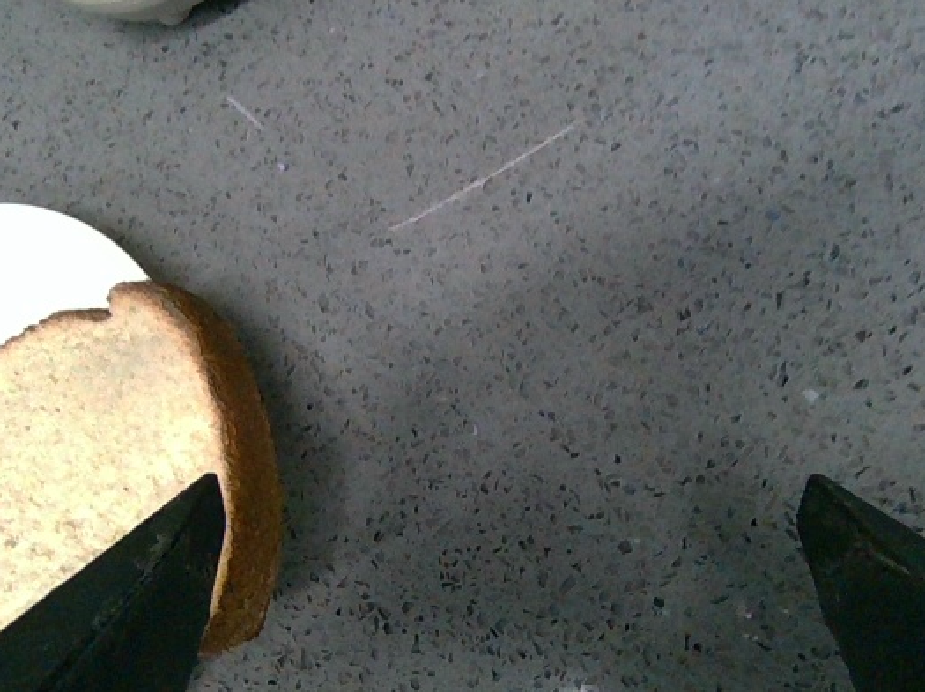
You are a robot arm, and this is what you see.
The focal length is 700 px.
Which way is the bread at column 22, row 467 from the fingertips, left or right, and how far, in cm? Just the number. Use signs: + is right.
-11.4
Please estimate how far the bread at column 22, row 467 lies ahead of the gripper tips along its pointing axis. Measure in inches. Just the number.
2.4
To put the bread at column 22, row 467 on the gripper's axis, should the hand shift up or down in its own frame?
down
